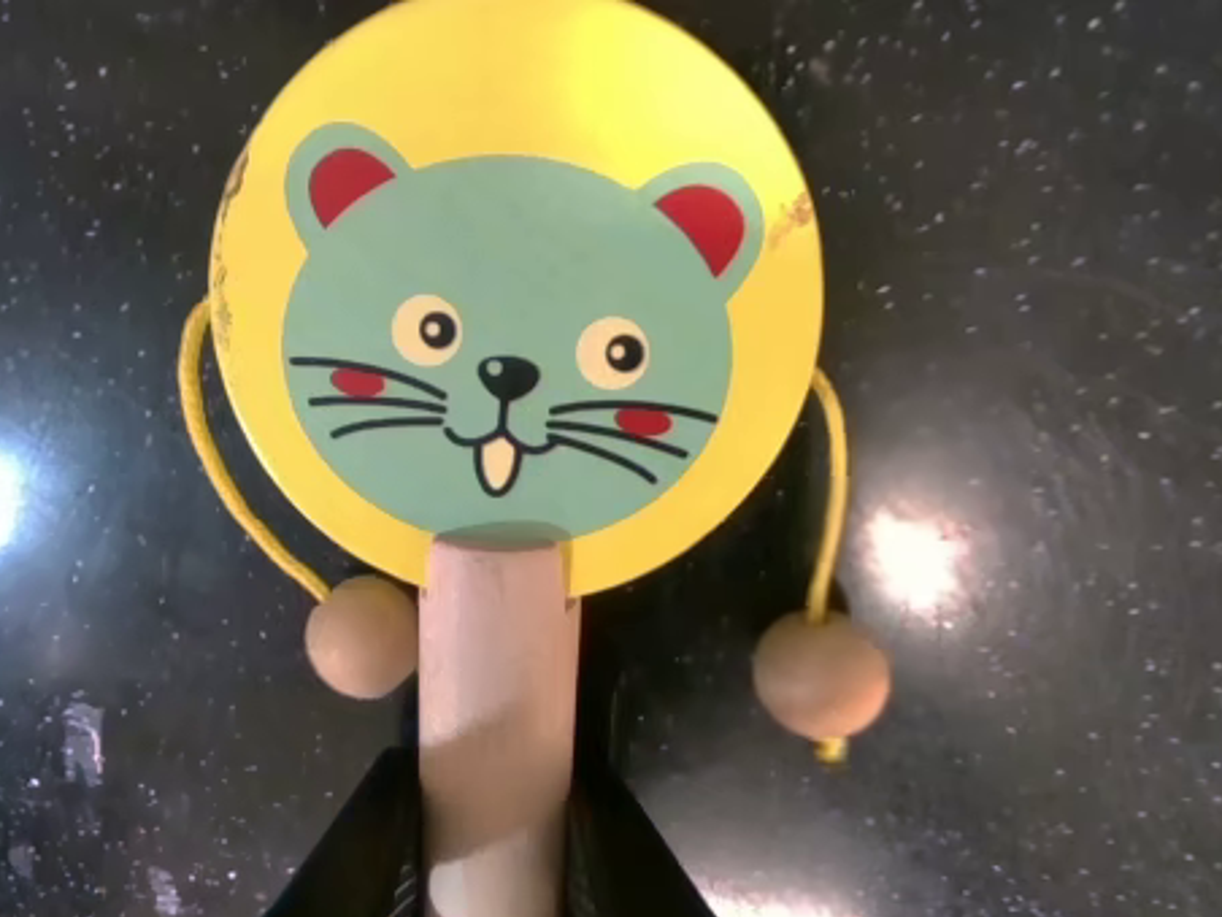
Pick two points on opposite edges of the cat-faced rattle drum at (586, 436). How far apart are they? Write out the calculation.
True size: about 5.6 cm
Edges: (286, 570), (817, 334)
Size in the image = sqrt((817 - 286)^2 + (570 - 334)^2) = 581 px
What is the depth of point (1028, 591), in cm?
8.4
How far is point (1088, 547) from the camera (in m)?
0.082
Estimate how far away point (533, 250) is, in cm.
7.3
